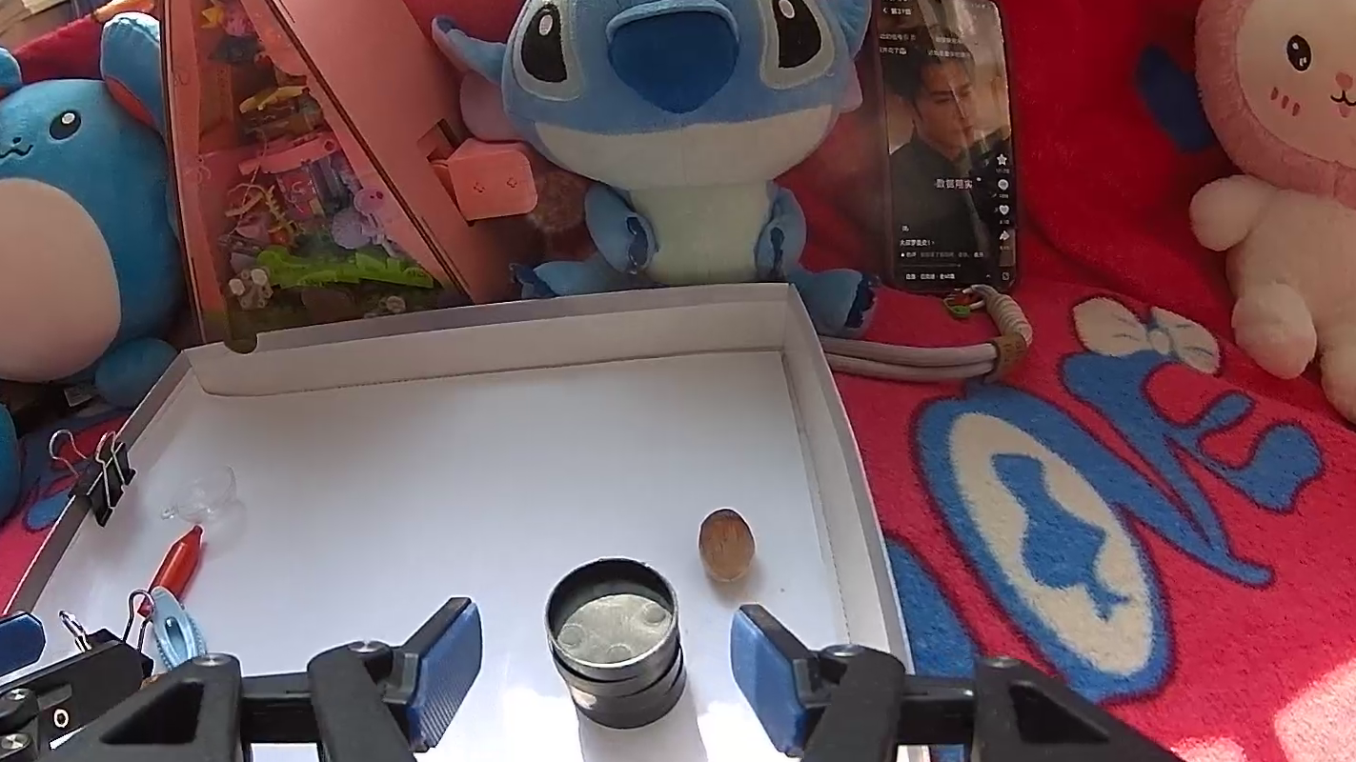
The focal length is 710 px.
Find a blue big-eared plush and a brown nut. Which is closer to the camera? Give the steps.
Blue big-eared plush: at (51, 173), depth ~ 26.2 cm
Brown nut: at (724, 530), depth ~ 21.4 cm
Comparison: 21.4 < 26.2
Closer to the camera: brown nut
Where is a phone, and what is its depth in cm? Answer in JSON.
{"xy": [941, 52], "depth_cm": 29.3}
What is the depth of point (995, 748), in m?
0.07
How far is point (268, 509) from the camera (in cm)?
26.2
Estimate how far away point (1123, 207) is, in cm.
30.6
